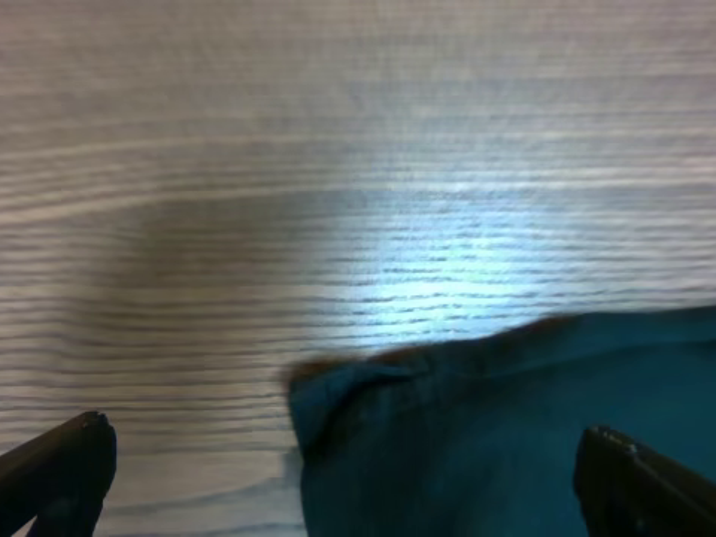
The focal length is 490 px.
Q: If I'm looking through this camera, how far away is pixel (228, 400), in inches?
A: 6.6 in
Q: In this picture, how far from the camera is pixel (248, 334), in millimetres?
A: 169 mm
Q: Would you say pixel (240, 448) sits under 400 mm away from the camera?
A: yep
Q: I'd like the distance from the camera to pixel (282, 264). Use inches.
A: 6.7 in
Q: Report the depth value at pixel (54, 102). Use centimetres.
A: 17.0 cm
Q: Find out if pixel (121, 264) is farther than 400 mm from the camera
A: nope
